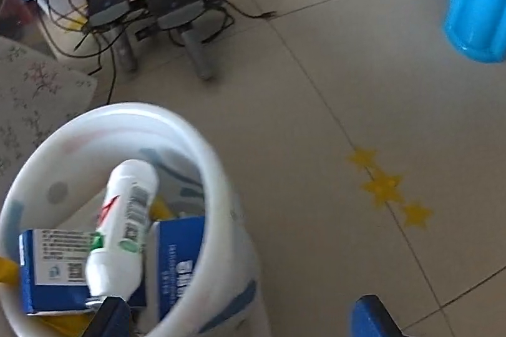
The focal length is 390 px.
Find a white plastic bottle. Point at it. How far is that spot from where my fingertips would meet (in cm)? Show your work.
Where the fingertips would meet: at (245, 309), depth ≈ 12.9 cm
White plastic bottle: at (113, 269), depth ≈ 23.6 cm
Forward = object depth - fingertip depth = 23.6 - 12.9 = 10.7 cm
Right of the fingertips ≈ -8.4 cm
Down from the fingertips ≈ 0.6 cm
Straight-line distance = √(forward² + right² + down²) = √(10.7² + (-8.4)² + 0.6²) = 13.6 cm
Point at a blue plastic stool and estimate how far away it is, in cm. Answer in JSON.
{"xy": [491, 2], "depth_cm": 49.0}
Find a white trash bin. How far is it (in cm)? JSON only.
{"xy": [68, 168], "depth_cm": 29.8}
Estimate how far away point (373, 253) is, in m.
0.504
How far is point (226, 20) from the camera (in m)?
0.718
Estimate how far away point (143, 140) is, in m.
0.298
